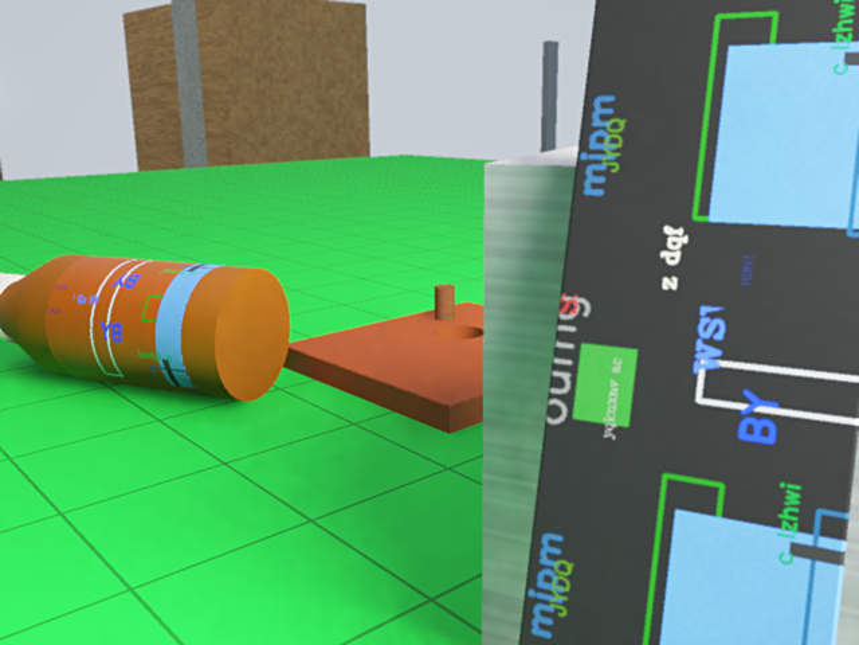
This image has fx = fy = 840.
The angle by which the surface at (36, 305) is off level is 66 deg.
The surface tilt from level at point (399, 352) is 0 deg.
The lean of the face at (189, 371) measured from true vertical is 21 deg.
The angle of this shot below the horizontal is 15 deg.
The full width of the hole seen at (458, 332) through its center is 24 millimeters.
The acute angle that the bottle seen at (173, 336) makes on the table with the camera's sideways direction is 22 deg.
